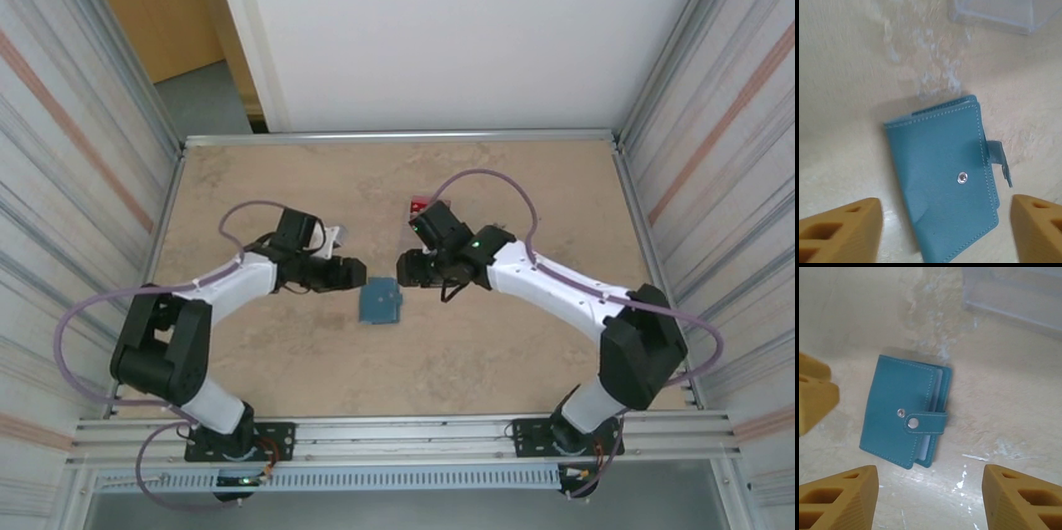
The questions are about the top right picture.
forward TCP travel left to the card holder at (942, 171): 0.053 m
